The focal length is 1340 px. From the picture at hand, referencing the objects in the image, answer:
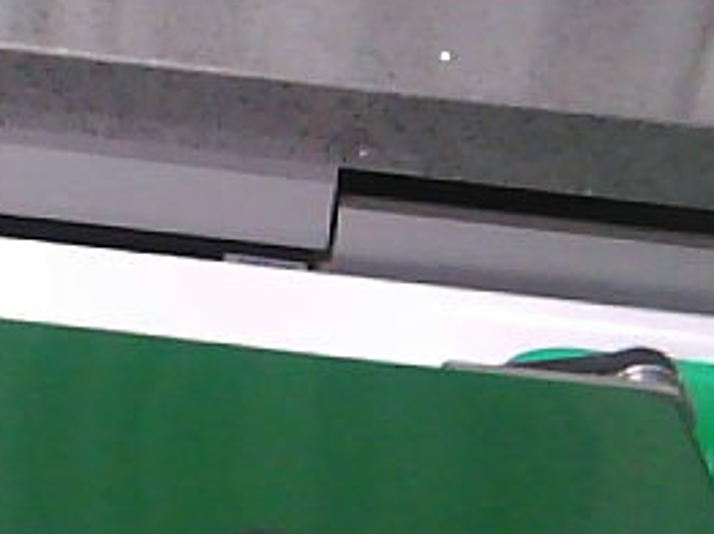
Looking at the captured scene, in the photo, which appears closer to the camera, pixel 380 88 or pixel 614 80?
pixel 380 88

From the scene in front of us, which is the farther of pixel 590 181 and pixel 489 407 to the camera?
pixel 590 181

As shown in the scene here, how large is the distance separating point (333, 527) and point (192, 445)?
0.158 ft

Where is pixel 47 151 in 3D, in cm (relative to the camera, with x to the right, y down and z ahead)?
(-13.6, -5.1, 58.3)

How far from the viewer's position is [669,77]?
0.616 metres

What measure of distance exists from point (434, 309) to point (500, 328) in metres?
0.029

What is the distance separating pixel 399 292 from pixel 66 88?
17.1 cm

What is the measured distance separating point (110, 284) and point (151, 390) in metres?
0.187

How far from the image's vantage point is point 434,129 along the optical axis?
0.568 m

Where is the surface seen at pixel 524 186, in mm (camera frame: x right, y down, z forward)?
(70, -34, 582)

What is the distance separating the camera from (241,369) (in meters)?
0.407

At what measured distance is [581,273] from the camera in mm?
624

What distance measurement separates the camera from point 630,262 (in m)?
0.621

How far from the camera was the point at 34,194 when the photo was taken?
0.593m

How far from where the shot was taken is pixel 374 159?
57.4cm

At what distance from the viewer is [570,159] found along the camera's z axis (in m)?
0.576

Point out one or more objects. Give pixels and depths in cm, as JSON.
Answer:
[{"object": "green belt", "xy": [31, 472], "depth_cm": 35.1}]

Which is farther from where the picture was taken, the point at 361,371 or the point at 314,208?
the point at 314,208
